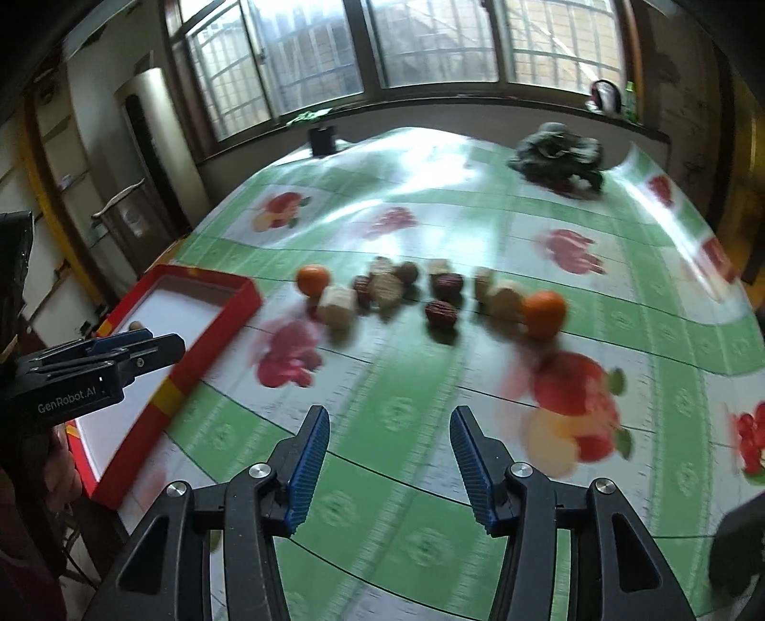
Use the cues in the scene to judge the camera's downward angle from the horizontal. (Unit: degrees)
42°
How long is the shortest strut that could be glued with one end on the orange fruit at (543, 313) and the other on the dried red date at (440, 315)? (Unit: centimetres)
5 cm
